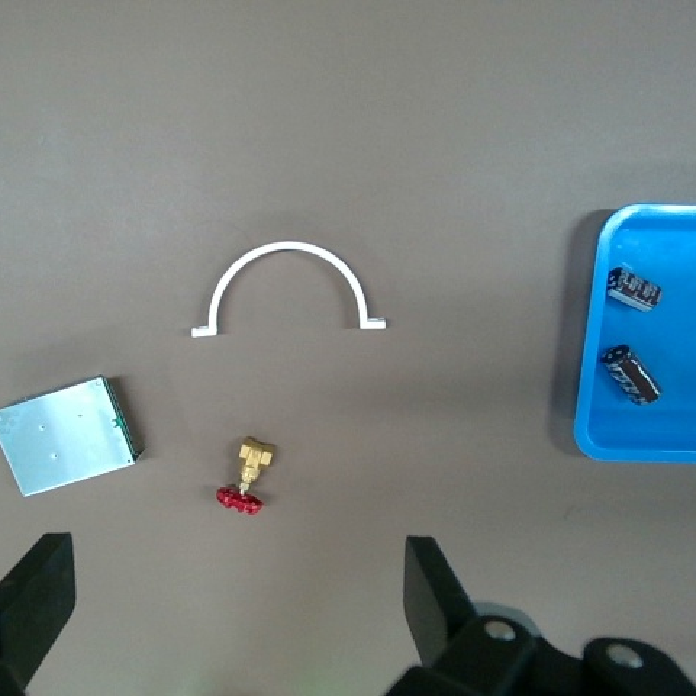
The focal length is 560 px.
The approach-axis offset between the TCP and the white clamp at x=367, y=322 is 414 mm.
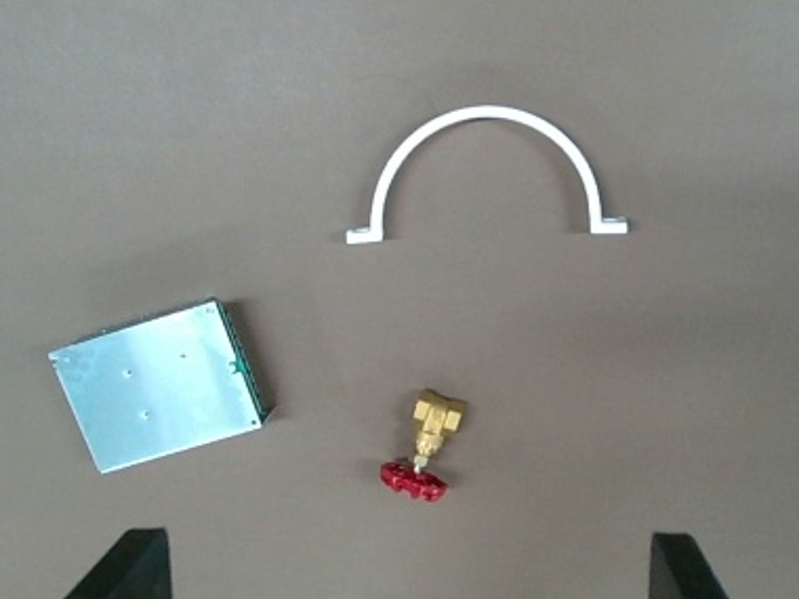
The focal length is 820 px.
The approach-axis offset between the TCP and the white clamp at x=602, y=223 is 414 mm.
